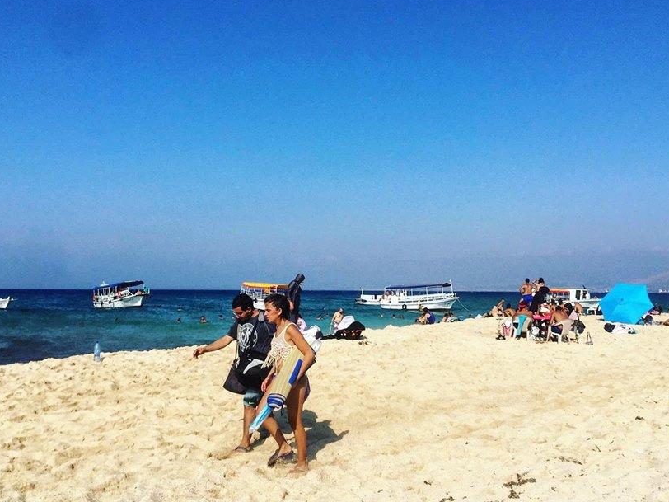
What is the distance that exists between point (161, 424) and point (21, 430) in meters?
1.67

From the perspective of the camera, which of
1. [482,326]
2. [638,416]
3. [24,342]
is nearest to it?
[638,416]

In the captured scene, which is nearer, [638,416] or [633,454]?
[633,454]

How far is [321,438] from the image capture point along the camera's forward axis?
6.29m

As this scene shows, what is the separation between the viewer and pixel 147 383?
8.96m

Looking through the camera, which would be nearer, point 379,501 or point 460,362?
point 379,501

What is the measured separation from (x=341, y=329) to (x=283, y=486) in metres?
9.38

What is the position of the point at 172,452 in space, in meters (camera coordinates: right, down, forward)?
(-1.85, 2.32, 5.67)

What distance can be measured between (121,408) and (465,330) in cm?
1301

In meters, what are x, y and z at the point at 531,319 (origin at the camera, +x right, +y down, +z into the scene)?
(5.69, 1.99, 14.26)

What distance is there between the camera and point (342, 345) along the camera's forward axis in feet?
40.2

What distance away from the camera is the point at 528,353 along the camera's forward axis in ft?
38.7

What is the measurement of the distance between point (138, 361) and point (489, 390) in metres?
7.78

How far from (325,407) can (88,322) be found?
34311 millimetres

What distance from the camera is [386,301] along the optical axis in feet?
193

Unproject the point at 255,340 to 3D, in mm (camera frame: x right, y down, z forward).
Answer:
(-883, 1006, 5581)

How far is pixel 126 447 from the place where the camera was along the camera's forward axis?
19.3ft

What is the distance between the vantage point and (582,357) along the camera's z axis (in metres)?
11.7

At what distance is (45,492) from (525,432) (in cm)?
512

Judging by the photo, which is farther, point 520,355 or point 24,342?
point 24,342

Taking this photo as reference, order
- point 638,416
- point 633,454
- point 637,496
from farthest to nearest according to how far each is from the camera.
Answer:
point 638,416 → point 633,454 → point 637,496

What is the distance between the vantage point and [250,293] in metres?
49.2

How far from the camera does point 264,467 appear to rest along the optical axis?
5.31m
